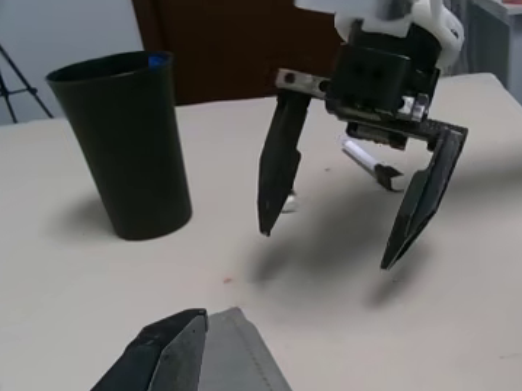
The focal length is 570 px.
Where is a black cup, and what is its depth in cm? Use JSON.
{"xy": [115, 99], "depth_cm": 34.5}
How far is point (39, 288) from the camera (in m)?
0.36
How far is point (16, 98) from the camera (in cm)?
218.8
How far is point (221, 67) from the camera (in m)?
2.20
